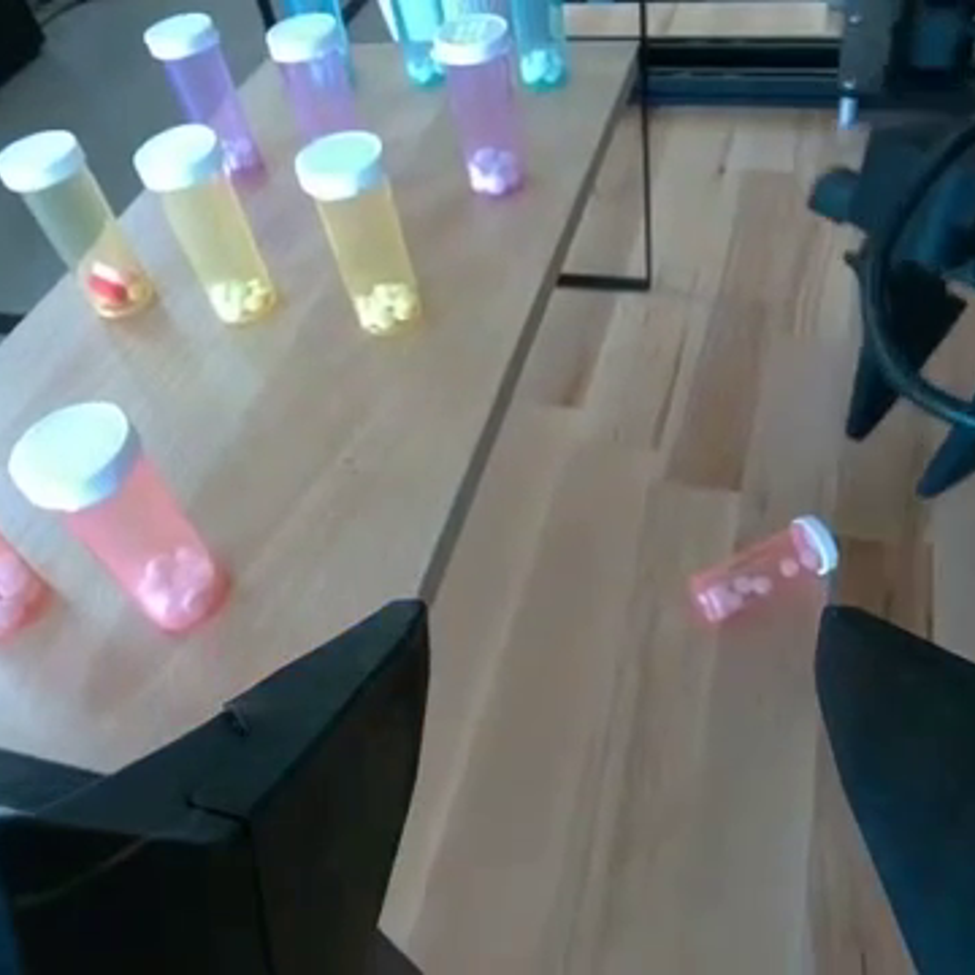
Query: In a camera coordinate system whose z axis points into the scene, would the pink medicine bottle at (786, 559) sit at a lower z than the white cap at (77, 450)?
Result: No
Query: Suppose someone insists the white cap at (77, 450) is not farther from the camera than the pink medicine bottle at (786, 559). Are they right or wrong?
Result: Right
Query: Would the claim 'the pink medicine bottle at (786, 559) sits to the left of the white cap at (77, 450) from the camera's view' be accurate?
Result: No
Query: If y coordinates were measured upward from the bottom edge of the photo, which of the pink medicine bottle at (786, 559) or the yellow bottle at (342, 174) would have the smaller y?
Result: The pink medicine bottle
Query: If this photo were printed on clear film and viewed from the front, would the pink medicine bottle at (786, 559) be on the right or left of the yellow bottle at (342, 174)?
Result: Right
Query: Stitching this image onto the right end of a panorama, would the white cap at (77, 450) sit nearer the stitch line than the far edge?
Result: Yes
